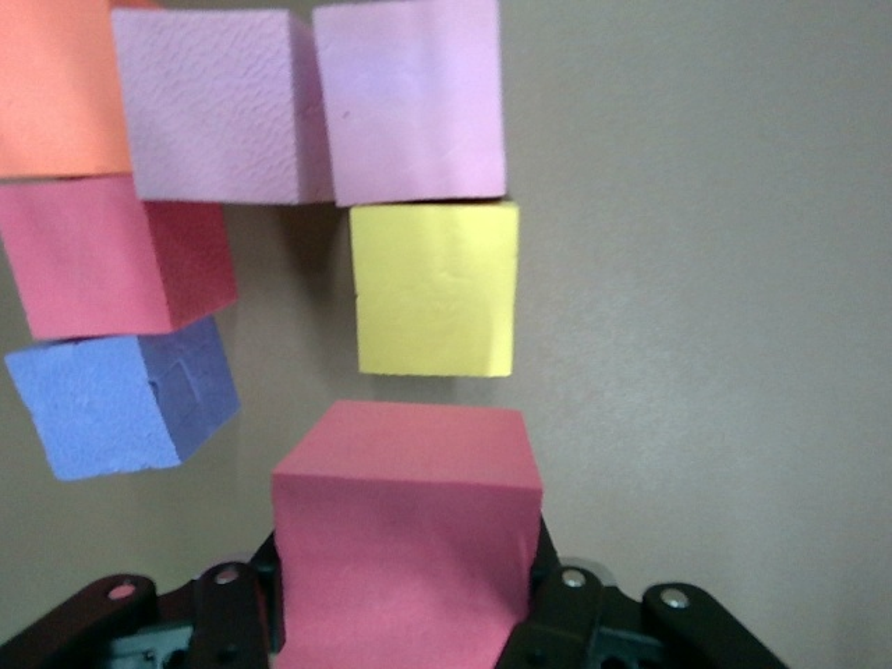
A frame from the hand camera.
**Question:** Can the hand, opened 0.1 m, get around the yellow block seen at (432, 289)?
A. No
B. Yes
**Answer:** B.

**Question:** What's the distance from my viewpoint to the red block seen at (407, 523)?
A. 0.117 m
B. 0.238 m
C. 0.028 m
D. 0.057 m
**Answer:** A.

